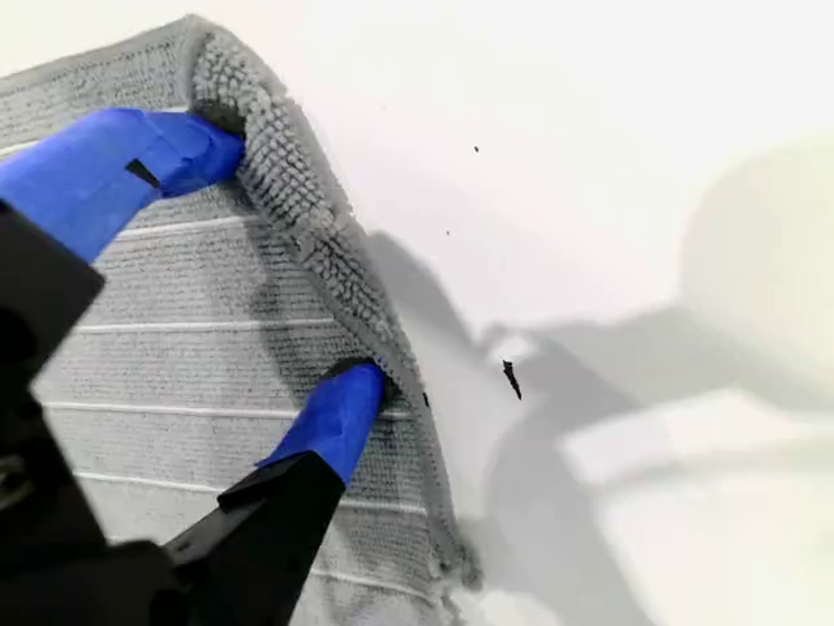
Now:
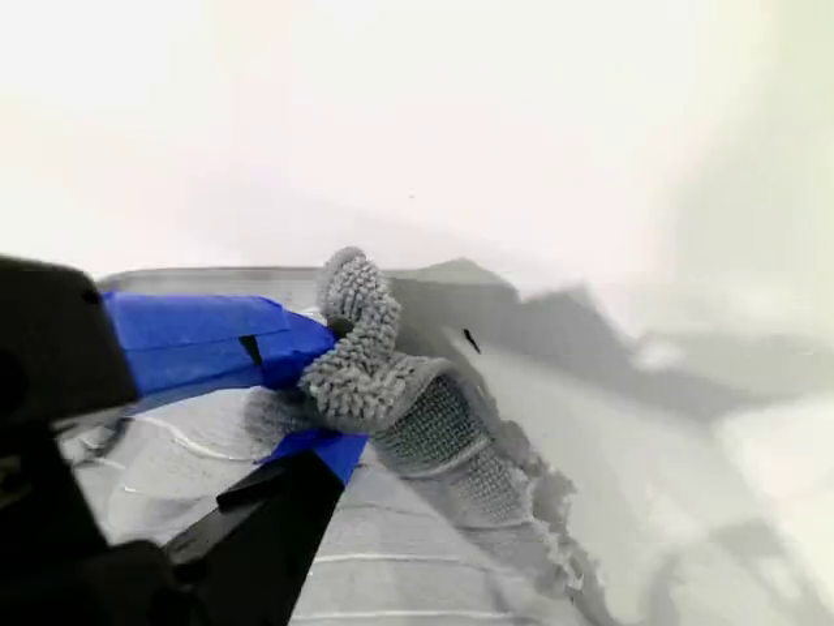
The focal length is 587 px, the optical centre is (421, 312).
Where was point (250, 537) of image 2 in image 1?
on the gripper
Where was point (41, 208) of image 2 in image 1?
out of view
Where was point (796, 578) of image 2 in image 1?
out of view
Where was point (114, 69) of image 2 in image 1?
out of view
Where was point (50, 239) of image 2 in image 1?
out of view
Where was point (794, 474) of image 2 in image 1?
out of view
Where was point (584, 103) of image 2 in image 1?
out of view
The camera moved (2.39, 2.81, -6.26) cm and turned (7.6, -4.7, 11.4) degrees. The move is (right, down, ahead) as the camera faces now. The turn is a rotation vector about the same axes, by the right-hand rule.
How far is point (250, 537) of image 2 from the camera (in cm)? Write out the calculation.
Same point in image 1: it moves with the camera, so can't triangulate
Estimated depth ≈ 8.7 cm
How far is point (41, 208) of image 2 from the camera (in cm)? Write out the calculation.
Same point in image 1: out of view, so can't triangulate
Estimated depth ≈ 23.1 cm
